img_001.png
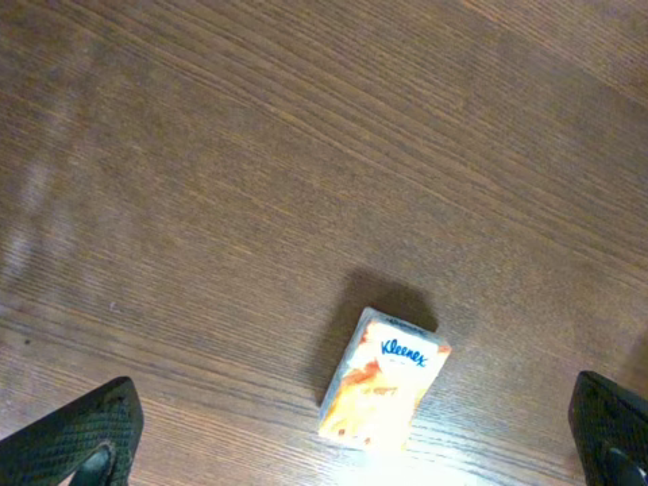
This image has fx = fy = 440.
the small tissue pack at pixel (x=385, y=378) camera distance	23.7 cm
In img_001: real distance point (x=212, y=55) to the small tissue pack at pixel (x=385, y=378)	19.7 cm
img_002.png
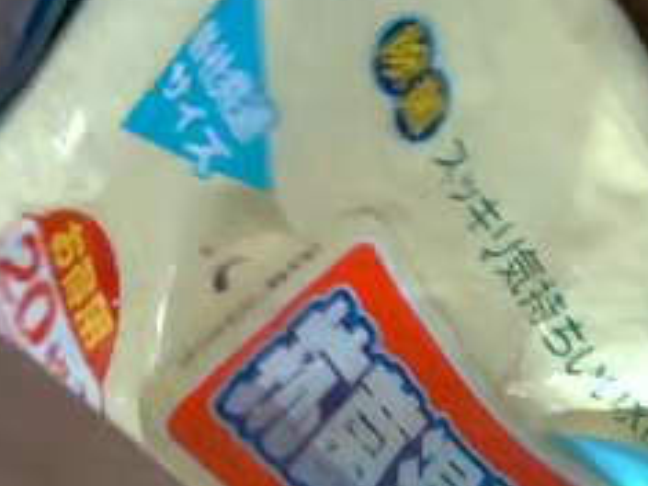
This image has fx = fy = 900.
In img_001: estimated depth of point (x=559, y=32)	24.8 cm
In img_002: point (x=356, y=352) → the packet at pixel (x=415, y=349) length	1.0 cm
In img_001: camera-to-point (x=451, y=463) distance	28.2 cm
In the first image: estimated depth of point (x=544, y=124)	25.5 cm
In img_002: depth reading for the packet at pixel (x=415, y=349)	14.6 cm
